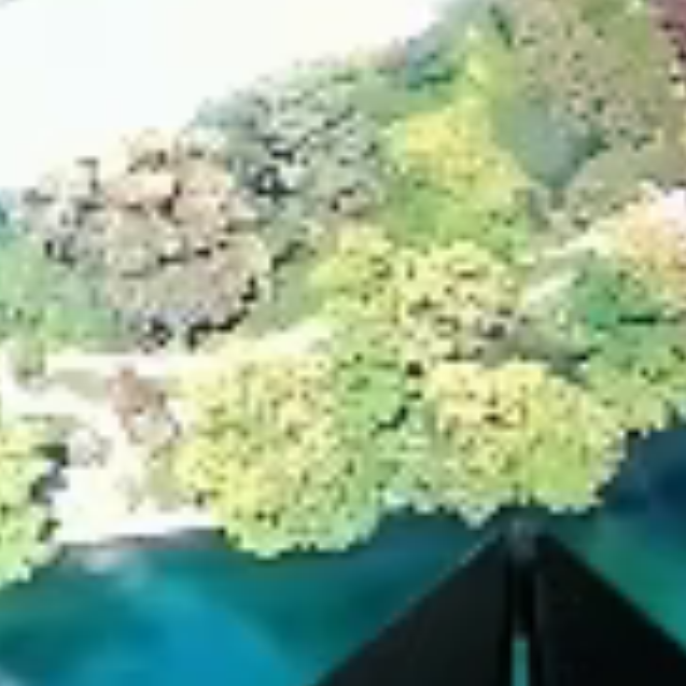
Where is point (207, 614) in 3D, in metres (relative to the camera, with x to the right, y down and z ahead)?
(-0.038, 0.076, 0.510)

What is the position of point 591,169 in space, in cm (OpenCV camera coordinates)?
(7.8, -5.5, 56.6)

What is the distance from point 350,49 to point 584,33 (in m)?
0.077

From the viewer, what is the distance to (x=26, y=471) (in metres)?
0.512

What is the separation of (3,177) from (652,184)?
199 millimetres

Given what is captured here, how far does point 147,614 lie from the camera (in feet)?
1.665

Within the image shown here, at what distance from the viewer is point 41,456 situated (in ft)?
1.685

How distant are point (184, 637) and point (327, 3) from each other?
0.199 m

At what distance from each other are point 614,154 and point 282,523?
15.9 centimetres

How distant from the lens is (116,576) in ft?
1.669

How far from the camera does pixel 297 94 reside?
21.84 inches

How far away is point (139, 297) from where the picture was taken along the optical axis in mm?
530

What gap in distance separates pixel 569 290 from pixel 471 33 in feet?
0.288

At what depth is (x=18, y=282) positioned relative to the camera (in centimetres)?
52.4

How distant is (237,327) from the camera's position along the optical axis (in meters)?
0.534

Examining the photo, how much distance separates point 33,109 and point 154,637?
158 millimetres

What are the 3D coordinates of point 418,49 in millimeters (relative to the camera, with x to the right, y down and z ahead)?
(24, -92, 566)

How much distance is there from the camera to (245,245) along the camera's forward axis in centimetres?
53.9
